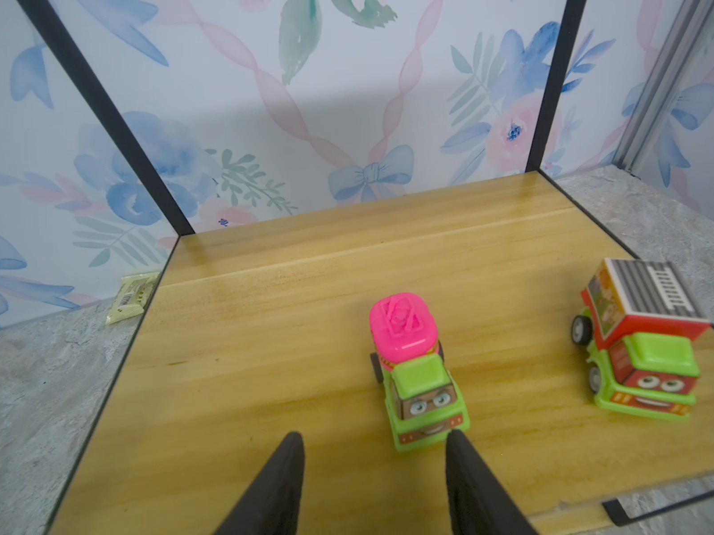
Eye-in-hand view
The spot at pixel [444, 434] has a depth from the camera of 113 mm.
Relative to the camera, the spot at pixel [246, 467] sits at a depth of 121 mm.
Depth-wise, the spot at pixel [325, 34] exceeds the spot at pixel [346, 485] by 252 mm.
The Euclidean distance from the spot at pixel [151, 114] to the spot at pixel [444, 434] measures 445 mm.
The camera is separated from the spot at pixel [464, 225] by 205 mm.
